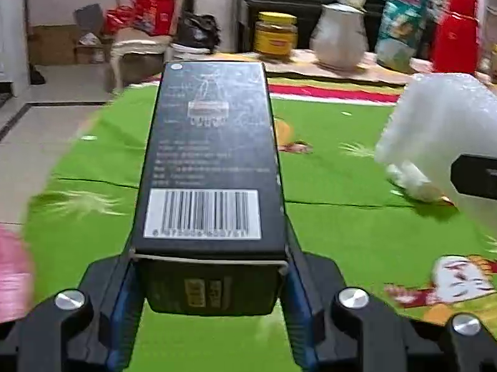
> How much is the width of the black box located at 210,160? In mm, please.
37mm
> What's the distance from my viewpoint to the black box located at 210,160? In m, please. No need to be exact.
About 0.11m from the camera.
